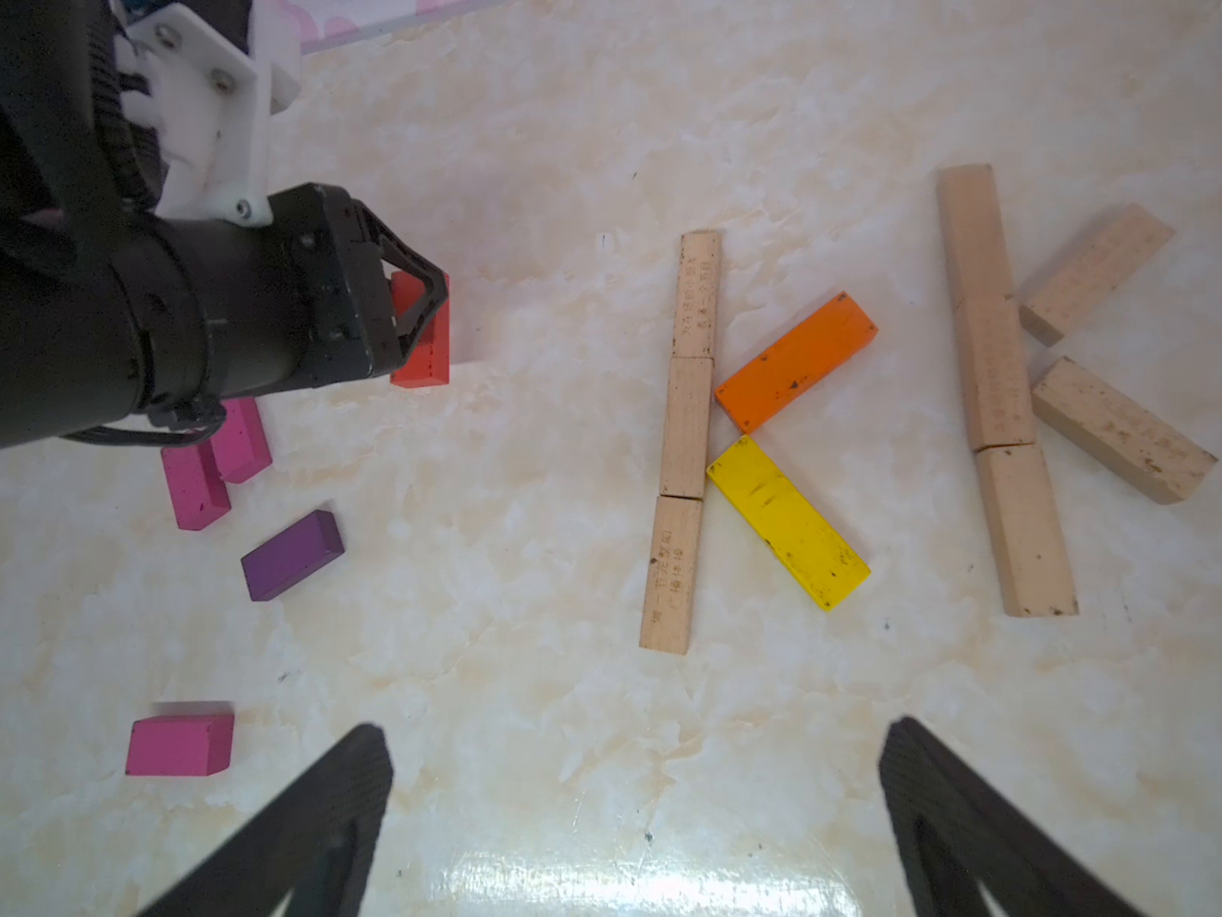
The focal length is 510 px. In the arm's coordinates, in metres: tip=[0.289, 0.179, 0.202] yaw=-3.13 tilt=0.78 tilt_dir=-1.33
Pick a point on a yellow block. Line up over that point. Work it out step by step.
Yellow block: pixel (796, 533)
Where the gripper would land: (707, 668)
Error right in the image ≈ 0.050 m
Error up in the image ≈ 0.063 m
Image right, in the arm's axes = (cos(yaw), sin(yaw)) = (cos(-3.13), sin(-3.13)) = (-1.000, -0.012)
Image up, in the arm's axes = (-sin(yaw), cos(yaw)) = (0.012, -1.000)
Move = error right × image right + error up × image up = 0.050 × (-1.000, -0.012) + 0.063 × (0.012, -1.000) = (-0.049, -0.064) m
Goal = tip + move = (0.289, 0.179) + (-0.049, -0.064) = (0.240, 0.115) m
Length of the move = √((-0.049)² + (-0.064)²) = 0.081 m
Lined up before the move (within 0.02 m)? 0.081 ≥ 0.02, so no
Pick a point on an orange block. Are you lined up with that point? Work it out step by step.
Orange block: pixel (827, 338)
Where the gripper would land: (707, 668)
Error right in the image ≈ 0.074 m
Error up in the image ≈ 0.162 m
Image right, in the arm's axes = (cos(yaw), sin(yaw)) = (cos(-3.13), sin(-3.13)) = (-1.000, -0.012)
Image up, in the arm's axes = (-sin(yaw), cos(yaw)) = (0.012, -1.000)
Move = error right × image right + error up × image up = 0.074 × (-1.000, -0.012) + 0.162 × (0.012, -1.000) = (-0.072, -0.163) m
Goal = tip + move = (0.289, 0.179) + (-0.072, -0.163) = (0.217, 0.016) m
Length of the move = √((-0.072)² + (-0.163)²) = 0.178 m
Lined up (within 0.02 m)? 0.178 ≥ 0.02, so no
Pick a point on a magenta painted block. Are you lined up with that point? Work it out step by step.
Magenta painted block: pixel (176, 746)
Where the gripper would land: (707, 668)
Error right in the image ≈ -0.317 m
Error up in the image ≈ -0.046 m
Image right, in the arm's axes = (cos(yaw), sin(yaw)) = (cos(-3.13), sin(-3.13)) = (-1.000, -0.012)
Image up, in the arm's axes = (-sin(yaw), cos(yaw)) = (0.012, -1.000)
Move = error right × image right + error up × image up = -0.317 × (-1.000, -0.012) + (-0.046) × (0.012, -1.000) = (0.316, 0.050) m
Goal = tip + move = (0.289, 0.179) + (0.316, 0.050) = (0.605, 0.229) m
Length of the move = √(0.316² + 0.050²) = 0.320 m
Lined up (within 0.02 m)? 0.320 ≥ 0.02, so no
